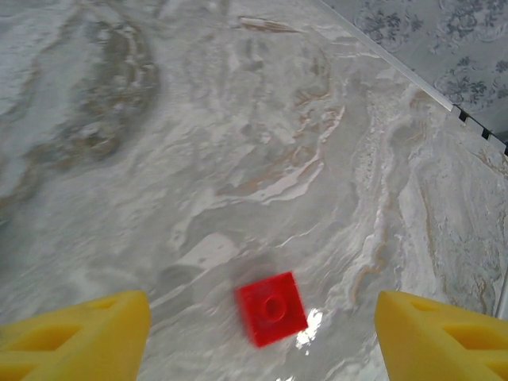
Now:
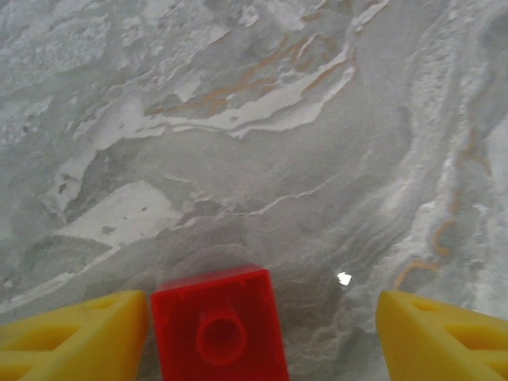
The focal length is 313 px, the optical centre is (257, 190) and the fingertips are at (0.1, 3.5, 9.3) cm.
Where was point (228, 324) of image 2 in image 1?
[275, 302]
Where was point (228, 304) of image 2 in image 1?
[275, 291]
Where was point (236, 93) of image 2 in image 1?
[263, 180]
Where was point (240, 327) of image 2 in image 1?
[282, 302]
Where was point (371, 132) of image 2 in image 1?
[336, 197]
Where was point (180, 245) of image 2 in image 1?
[241, 266]
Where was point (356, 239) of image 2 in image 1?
[333, 257]
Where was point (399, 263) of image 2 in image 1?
[358, 269]
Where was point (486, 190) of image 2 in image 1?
[401, 226]
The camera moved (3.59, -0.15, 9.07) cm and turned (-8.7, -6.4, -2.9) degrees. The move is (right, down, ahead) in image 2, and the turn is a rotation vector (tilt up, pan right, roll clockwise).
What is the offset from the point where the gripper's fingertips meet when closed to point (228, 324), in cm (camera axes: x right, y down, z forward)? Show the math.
In image 1: (275, 302)
Lens distortion: small
Corrected for the turn = (275, 302) rotated by (8.7, 6.4, 2.9) degrees = (305, 253)
Parallax in x = 305 − 228 = 77 px
Pixels from centre = 305 − 257 = 48 px
Depth = (focal length × move right − pixels from centre × move ahead) / parallax = (313 × 3.59 − 48 × 9.07) / 77 = (1123.67 − 435.36) / 77 = 688.31 / 77 = 8.9 cm
Right of the camera = (x − centre x) × depth / focal length = (228 − 257) × 8.9 / 313 = -0.8 cm
Down from the camera = (y − centre y) × depth / focal length = (324 − 190) × 8.9 / 313 = 3.8 cm
Offset = (right, down, depth) − fingertips = (-0.8, 3.8, 8.9) − (0.1, 3.5, 9.3) = (-0.9, 0.3, -0.4) cm
Between the fingers? yes
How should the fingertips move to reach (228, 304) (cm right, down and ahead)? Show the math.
In image 1: (275, 291)
Lens distortion: small
Corrected for the turn = (275, 291) rotated by (8.7, 6.4, 2.9) degrees = (305, 243)
Parallax in x = 305 − 228 = 77 px
Pixels from centre = 305 − 257 = 48 px
Depth = (focal length × move right − pixels from centre × move ahead) / parallax = (313 × 3.59 − 48 × 9.07) / 77 = (1123.67 − 435.36) / 77 = 688.31 / 77 = 8.9 cm
Right of the camera = (x − centre x) × depth / focal length = (228 − 257) × 8.9 / 313 = -0.8 cm
Down from the camera = (y − centre y) × depth / focal length = (304 − 190) × 8.9 / 313 = 3.2 cm
Offset = (right, down, depth) − fingertips = (-0.8, 3.2, 8.9) − (0.1, 3.5, 9.3) = (-0.9, -0.3, -0.4) cm
Between the fingers? yes
